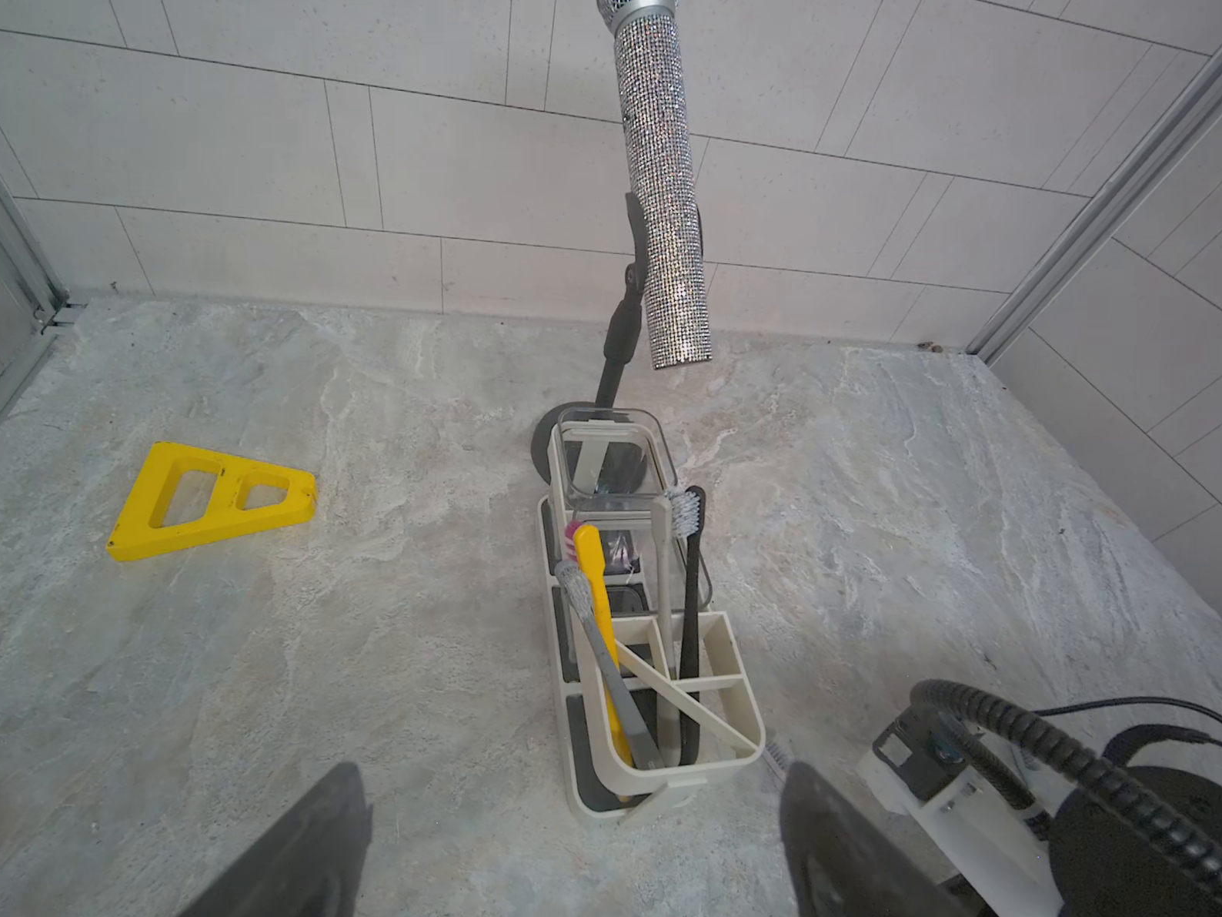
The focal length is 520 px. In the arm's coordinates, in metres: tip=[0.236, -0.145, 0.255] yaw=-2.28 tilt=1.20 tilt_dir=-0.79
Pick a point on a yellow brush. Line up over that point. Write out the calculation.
Yellow brush: at (587, 537)
Where the gripper would land: (489, 903)
Error right in the image ≈ 0.030 m
Error up in the image ≈ 0.136 m
Image right, in the arm's axes = (cos(yaw), sin(yaw)) = (cos(-2.28), sin(-2.28)) = (-0.651, -0.759)
Image up, in the arm's axes = (-sin(yaw), cos(yaw)) = (0.759, -0.651)
Move = error right × image right + error up × image up = 0.030 × (-0.651, -0.759) + 0.136 × (0.759, -0.651) = (0.084, -0.111) m
Goal = tip + move = (0.236, -0.145) + (0.084, -0.111) = (0.320, -0.256) m
Length of the move = √(0.084² + (-0.111)²) = 0.139 m
Lined up already (within 0.02 m)? 0.139 ≥ 0.02, so no
